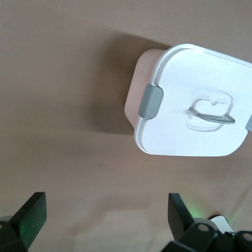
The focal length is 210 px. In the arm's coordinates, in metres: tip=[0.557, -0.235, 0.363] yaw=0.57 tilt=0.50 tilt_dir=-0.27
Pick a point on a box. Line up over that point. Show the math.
Box: pixel (204, 107)
Going straight down, the gripper lands at: (59, 87)
Gap right in the picture ≈ 0.281 m
Gap up in the picture ≈ -0.034 m
Picture right, in the arm's axes = (cos(yaw), sin(yaw)) = (cos(0.57), sin(0.57)) = (0.842, 0.540)
Picture up, in the arm's axes = (-sin(yaw), cos(yaw)) = (-0.540, 0.842)
Move = gap right × picture right + gap up × picture up = 0.281 × (0.842, 0.540) + (-0.034) × (-0.540, 0.842) = (0.255, 0.123) m
Target = tip + move = (0.557, -0.235) + (0.255, 0.123) = (0.812, -0.112) m
Distance to move = √(0.255² + 0.123²) = 0.283 m
Already lined up (within 0.02 m)? 0.283 ≥ 0.02, so no
